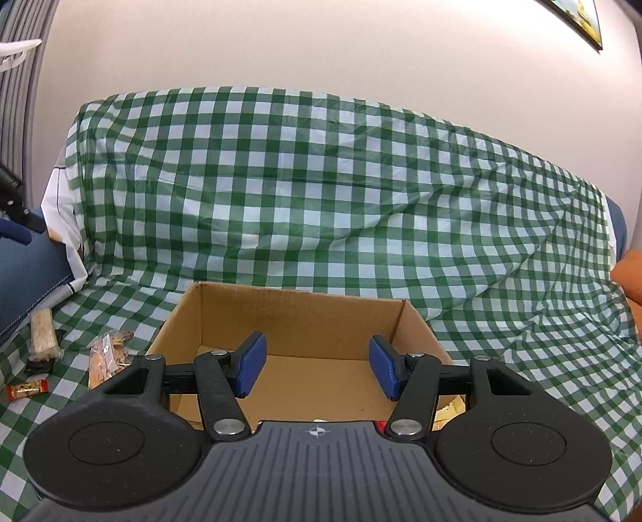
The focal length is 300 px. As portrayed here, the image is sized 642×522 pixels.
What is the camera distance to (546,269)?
0.681m

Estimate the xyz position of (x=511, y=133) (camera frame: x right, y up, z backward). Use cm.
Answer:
(63.7, 44.6, -76.1)

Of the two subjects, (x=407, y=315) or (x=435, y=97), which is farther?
(x=435, y=97)

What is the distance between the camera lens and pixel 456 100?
2.353 ft

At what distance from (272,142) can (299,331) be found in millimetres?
401

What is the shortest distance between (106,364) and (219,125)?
50.5 cm

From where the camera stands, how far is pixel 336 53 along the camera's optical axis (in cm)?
65.1

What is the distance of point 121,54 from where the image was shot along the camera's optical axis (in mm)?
566

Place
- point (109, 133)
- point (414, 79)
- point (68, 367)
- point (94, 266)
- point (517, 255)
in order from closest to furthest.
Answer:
point (68, 367), point (109, 133), point (94, 266), point (517, 255), point (414, 79)

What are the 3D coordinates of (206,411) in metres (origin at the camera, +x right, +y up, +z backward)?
(-0.026, -0.033, -0.062)

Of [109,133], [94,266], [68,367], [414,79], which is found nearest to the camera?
[68,367]

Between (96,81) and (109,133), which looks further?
(96,81)

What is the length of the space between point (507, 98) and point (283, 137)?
76.5cm

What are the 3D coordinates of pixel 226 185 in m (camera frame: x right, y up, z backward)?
(-0.188, 0.173, -0.580)

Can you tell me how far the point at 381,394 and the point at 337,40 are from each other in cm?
83.0

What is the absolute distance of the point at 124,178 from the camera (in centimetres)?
51.3

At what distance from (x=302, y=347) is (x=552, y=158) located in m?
1.103

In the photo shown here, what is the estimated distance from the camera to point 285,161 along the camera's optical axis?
59.0 centimetres

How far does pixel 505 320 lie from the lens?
614mm

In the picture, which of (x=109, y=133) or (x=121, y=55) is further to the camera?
(x=121, y=55)

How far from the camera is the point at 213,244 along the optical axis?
0.575 meters

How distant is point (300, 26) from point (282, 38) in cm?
6.3

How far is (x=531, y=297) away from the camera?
0.657 metres
